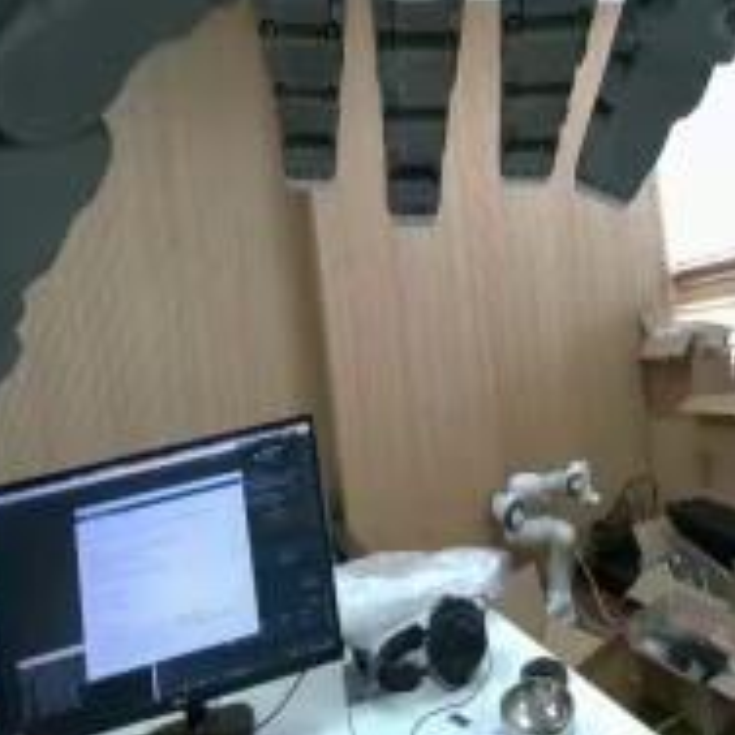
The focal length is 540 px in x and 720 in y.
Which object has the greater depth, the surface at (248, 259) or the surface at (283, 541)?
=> Of the surface at (248, 259) and the surface at (283, 541), the one with the larger depth is the surface at (248, 259).
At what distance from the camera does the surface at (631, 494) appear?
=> Along the camera's viewing axis, the surface at (631, 494) is 3.16 m out.
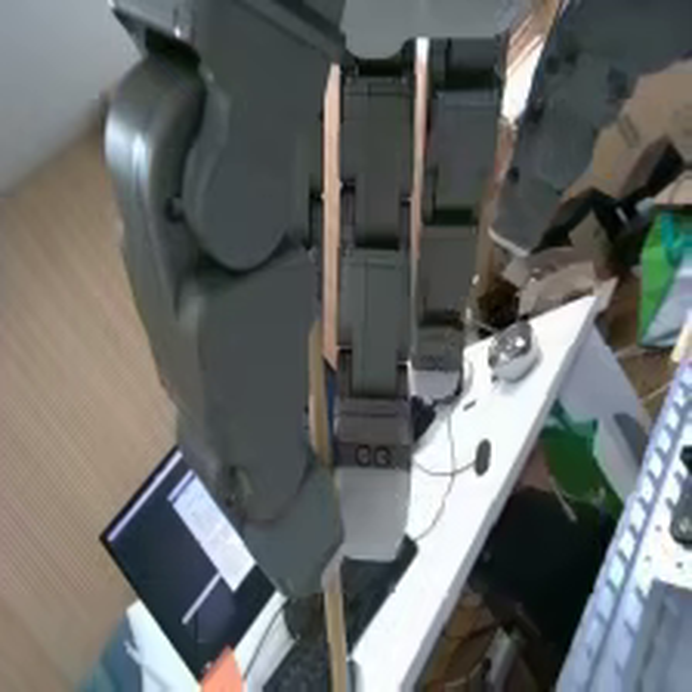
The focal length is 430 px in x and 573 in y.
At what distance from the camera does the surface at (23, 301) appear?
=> Along the camera's viewing axis, the surface at (23, 301) is 2.28 m out.
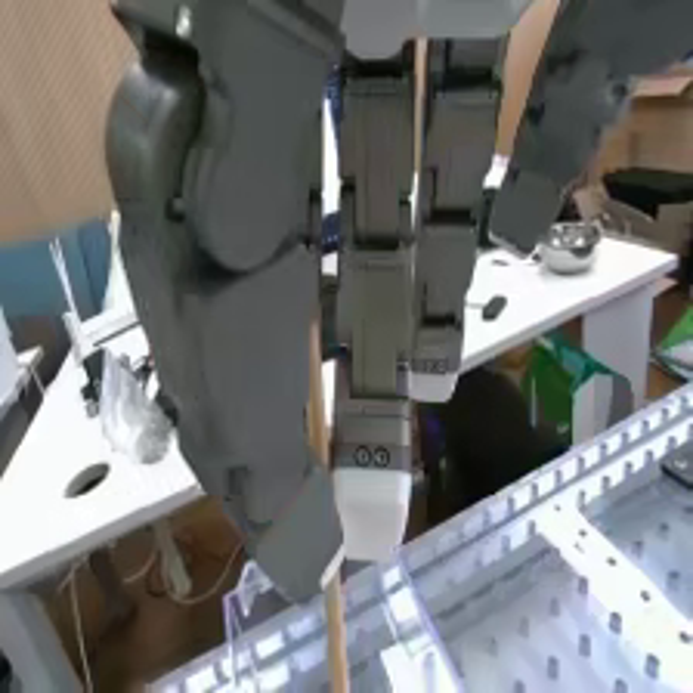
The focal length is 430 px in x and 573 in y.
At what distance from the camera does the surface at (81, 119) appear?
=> Along the camera's viewing axis, the surface at (81, 119) is 2.19 m out.
